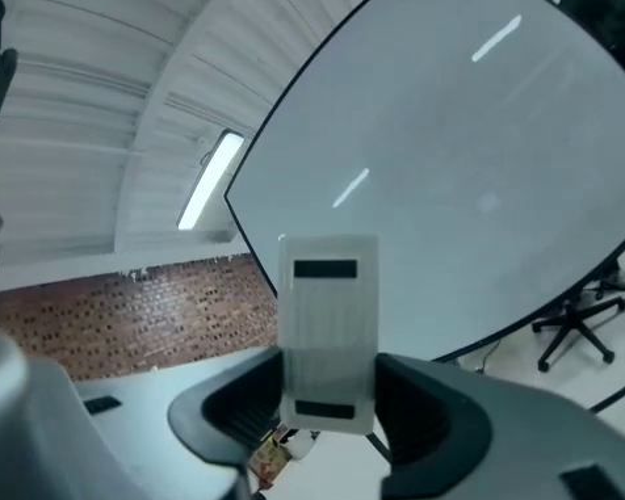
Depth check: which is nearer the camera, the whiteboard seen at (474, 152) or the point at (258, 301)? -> whiteboard seen at (474, 152)
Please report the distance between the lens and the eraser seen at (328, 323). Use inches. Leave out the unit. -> 3.5
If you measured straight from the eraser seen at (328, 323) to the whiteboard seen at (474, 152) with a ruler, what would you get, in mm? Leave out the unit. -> 442
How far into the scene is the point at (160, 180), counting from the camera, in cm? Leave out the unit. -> 172.8
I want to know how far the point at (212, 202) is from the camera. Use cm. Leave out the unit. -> 249.2
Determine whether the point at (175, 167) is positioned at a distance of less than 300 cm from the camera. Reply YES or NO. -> YES
